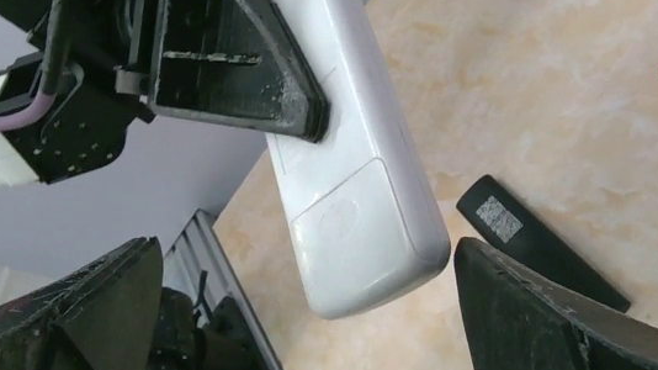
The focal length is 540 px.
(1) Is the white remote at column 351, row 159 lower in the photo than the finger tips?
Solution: No.
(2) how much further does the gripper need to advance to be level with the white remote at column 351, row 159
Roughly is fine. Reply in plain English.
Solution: Moving straight along its axis, the tool tip reaches the level of the white remote at column 351, row 159 after 1 inch.
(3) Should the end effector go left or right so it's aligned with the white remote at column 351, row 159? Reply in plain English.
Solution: The lateral correction needed for the white remote at column 351, row 159 is to the right.
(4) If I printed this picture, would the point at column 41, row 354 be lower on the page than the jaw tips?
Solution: Yes.
